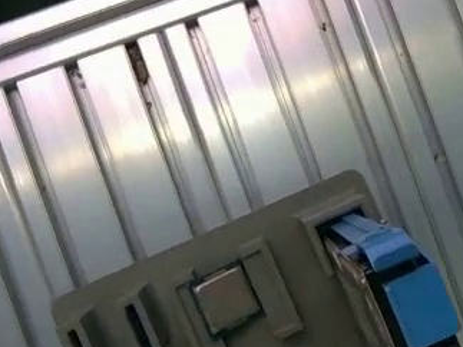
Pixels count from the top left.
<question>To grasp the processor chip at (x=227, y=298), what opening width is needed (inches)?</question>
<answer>1.3 in</answer>
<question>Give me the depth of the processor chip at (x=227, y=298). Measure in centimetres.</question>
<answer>33.7 cm</answer>
